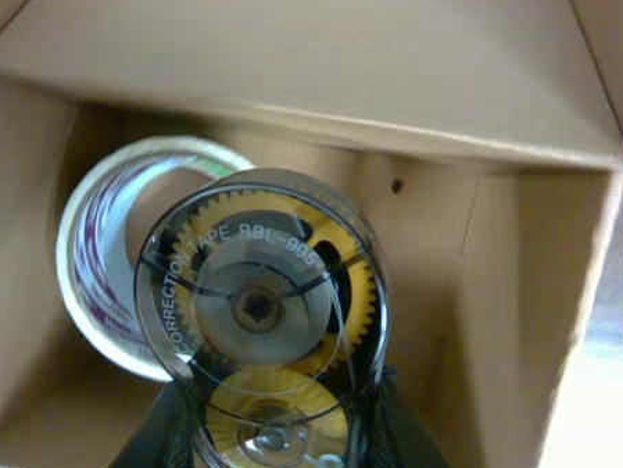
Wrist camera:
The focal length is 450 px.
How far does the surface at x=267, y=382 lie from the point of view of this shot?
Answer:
approx. 84 millimeters
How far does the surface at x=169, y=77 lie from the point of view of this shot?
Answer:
approx. 132 millimeters
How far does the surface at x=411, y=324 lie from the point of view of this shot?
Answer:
approx. 241 millimeters
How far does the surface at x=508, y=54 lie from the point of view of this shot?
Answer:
approx. 159 millimeters
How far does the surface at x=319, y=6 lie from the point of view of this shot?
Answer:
approx. 164 millimeters
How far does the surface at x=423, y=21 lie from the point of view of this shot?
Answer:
approx. 166 millimeters
